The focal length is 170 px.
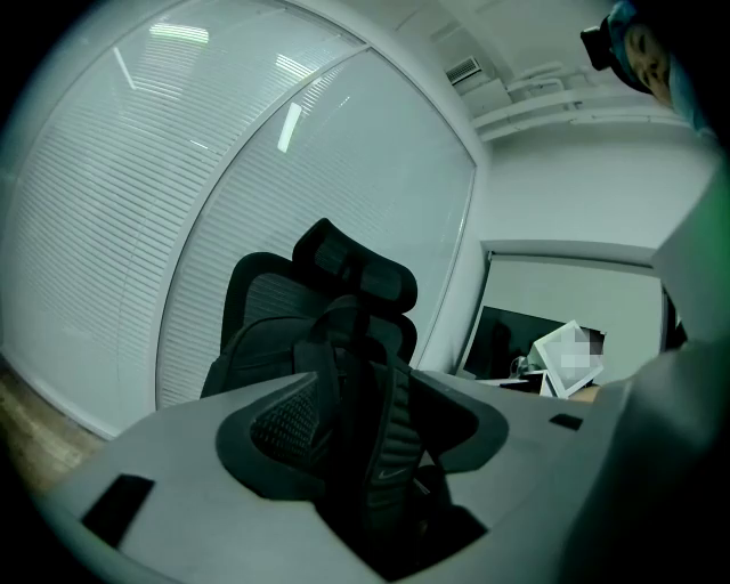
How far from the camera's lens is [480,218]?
1.185 m

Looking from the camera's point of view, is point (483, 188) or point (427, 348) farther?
point (483, 188)

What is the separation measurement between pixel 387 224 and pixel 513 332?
2.711ft

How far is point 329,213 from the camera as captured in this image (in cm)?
59.7

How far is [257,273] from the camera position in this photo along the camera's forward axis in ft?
1.065

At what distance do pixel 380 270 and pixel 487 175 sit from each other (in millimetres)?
1685

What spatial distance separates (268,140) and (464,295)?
138.7 cm

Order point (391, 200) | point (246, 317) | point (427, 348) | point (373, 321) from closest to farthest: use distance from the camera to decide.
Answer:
point (246, 317)
point (373, 321)
point (391, 200)
point (427, 348)

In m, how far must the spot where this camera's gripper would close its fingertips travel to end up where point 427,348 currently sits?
1.005

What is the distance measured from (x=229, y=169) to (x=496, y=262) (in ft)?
5.548

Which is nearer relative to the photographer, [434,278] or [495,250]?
[434,278]

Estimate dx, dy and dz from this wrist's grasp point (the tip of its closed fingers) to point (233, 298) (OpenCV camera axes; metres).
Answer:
(-0.269, -0.038, 0.184)

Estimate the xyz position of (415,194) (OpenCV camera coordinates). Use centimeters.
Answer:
(26.4, -50.0, 80.9)

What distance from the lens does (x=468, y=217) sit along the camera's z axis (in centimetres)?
107.7

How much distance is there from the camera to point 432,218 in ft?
2.941

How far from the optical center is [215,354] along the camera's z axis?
45.0cm

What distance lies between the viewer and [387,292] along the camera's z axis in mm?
501

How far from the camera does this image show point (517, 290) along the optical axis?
0.997 meters

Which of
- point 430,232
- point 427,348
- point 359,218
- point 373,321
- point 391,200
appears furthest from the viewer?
point 427,348

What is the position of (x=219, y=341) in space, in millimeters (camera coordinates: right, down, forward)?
(-481, 170, 459)

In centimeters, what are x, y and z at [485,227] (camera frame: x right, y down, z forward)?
(99.5, -52.2, 120.9)

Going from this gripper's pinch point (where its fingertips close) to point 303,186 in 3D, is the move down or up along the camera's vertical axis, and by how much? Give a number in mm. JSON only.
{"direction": "up", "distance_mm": 418}

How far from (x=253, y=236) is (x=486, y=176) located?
187.8cm

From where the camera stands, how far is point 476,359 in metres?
0.805

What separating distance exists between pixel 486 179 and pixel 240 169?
1830 mm

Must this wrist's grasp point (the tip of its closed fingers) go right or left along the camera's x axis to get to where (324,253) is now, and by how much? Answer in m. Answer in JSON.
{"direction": "left", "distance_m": 0.103}
